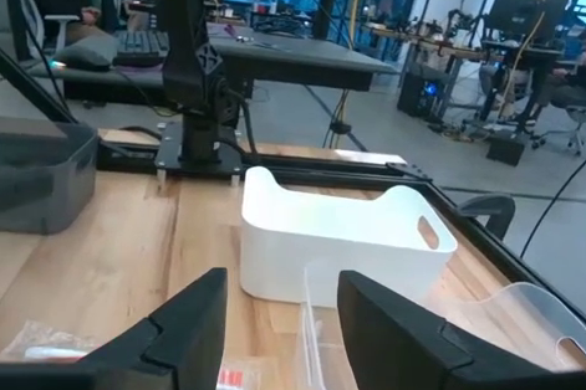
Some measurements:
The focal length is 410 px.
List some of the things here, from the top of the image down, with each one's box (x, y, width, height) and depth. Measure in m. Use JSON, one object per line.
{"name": "black computer tower", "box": [397, 63, 48, 55], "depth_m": 4.126}
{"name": "white plastic bin", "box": [240, 168, 217, 135], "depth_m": 0.459}
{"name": "clear plastic packet", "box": [0, 320, 98, 43], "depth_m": 0.308}

